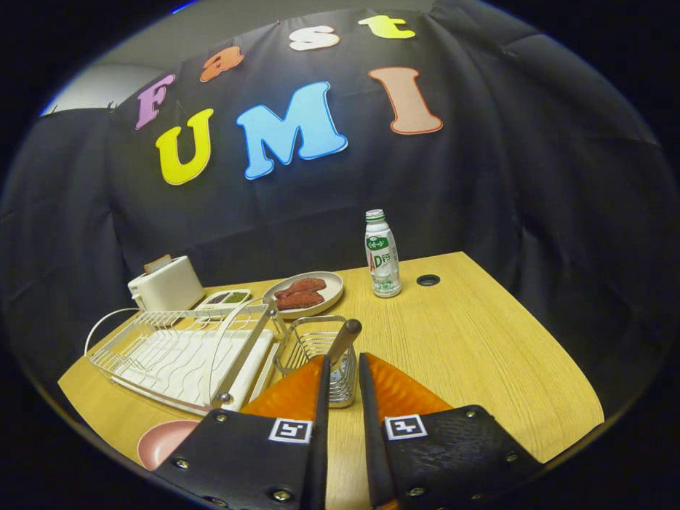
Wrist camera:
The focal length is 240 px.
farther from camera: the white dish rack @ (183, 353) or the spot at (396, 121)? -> The spot at (396, 121).
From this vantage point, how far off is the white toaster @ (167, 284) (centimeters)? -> 52.5 cm.
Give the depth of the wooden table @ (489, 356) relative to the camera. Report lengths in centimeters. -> 23.8 cm.
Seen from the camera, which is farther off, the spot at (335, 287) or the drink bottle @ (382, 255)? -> The spot at (335, 287).
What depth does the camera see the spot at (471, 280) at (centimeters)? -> 45.4 cm.
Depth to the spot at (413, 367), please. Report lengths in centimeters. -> 26.5 cm.
